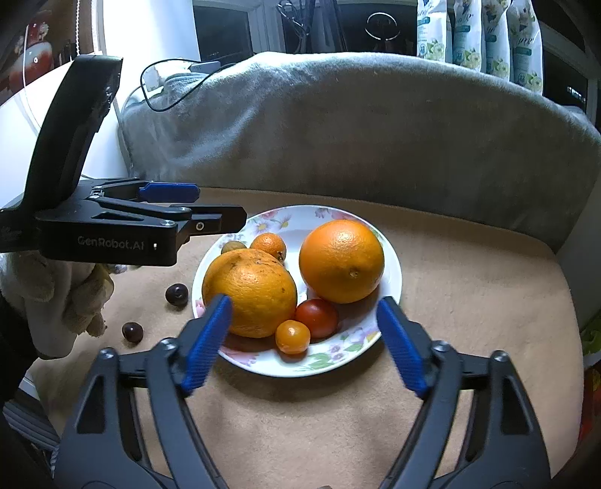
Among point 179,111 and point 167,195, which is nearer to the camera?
point 167,195

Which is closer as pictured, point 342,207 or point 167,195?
point 167,195

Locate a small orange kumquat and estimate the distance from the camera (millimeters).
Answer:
[293,337], 136 millimeters

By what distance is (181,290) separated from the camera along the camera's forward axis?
0.20 metres

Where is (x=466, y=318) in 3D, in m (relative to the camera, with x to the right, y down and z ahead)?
(0.144, 0.071, 0.156)

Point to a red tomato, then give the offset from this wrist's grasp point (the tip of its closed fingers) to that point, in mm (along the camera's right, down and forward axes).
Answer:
(317,318), offset (10, 20, 27)

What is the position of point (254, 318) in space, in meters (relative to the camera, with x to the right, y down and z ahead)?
(-0.030, 0.051, 0.139)

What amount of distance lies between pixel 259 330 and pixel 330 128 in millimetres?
201

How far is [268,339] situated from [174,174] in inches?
13.07

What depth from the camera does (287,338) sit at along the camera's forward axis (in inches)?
5.38

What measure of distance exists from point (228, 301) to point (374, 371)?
117mm

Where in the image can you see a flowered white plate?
[393,275]

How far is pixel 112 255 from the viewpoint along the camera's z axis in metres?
0.08

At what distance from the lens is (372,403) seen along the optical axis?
125 millimetres

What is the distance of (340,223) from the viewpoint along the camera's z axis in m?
0.17

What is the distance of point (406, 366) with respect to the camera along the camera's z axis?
0.07 meters

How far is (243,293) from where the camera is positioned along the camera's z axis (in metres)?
0.14

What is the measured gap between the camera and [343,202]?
27.1cm

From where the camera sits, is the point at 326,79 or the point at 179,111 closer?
the point at 326,79

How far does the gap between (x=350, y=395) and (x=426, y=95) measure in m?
0.26
